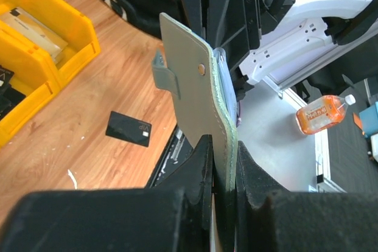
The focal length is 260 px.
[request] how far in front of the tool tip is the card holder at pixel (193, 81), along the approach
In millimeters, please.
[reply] 18 millimeters in the pointing direction.
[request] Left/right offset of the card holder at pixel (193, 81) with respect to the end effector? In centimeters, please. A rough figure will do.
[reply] Roughly 2 centimeters left.
